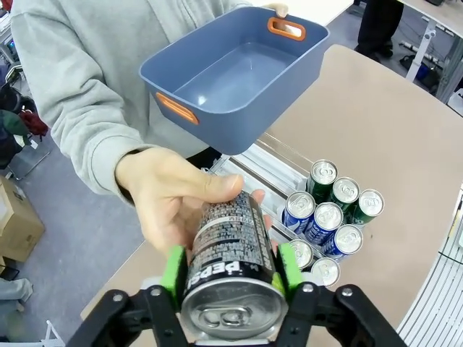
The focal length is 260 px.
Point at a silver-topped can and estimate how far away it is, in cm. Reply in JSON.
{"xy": [323, 171], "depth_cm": 46.3}
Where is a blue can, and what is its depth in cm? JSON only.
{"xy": [328, 216], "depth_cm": 42.4}
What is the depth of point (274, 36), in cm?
45.6
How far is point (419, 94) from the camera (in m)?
0.683
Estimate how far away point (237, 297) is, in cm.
9.9
